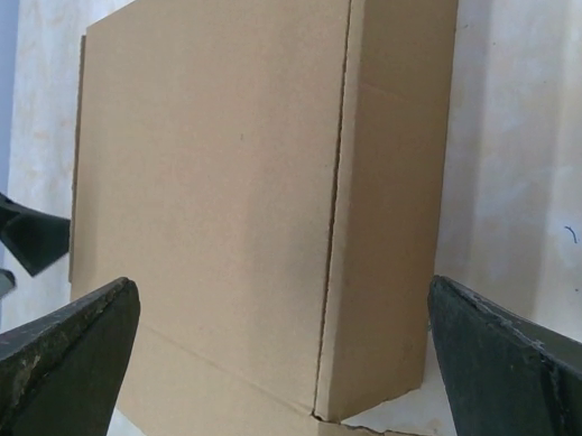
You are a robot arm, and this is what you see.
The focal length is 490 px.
How far into the scene is the surface at x=241, y=380, counting from the camera? ~195 mm
the surface at x=407, y=270 further from lens than the surface at x=179, y=293
Yes or no? No
Is the surface at x=21, y=12 set back farther from the camera than the surface at x=426, y=288? Yes or no? Yes
need distance the surface at x=319, y=243 to the surface at x=19, y=169 ~675 mm
The surface at x=19, y=169 vs the surface at x=319, y=243, which is nearer the lens? The surface at x=319, y=243
For the log: distance between the surface at x=241, y=380 and the surface at x=407, y=270? ~80 mm
